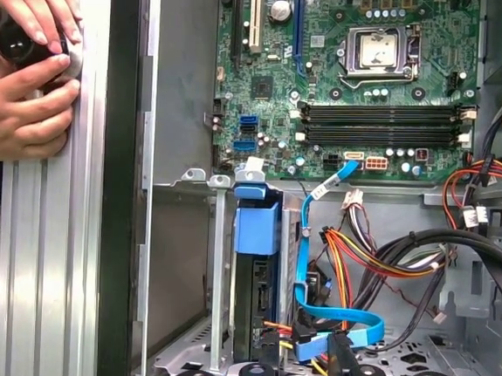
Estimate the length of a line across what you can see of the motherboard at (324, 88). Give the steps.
Actual size ≈ 25.0 cm
Edges: (215, 86), (476, 92)
Apparent size = sqrt((476 - 215)^2 + (92 - 86)^2) = 261 px
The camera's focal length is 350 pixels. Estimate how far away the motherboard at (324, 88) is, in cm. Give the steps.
Distance from the camera = focal length * actual size / apparent size = 350 * 25.0 / 261 = 33.5 cm
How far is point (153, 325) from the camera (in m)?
0.241
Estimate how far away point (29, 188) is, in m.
0.412
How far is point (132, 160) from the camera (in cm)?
19.7
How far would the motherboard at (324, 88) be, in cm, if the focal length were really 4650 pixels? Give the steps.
Distance from the camera = focal length * actual size / apparent size = 4650 * 25.0 / 261 = 445.4 cm
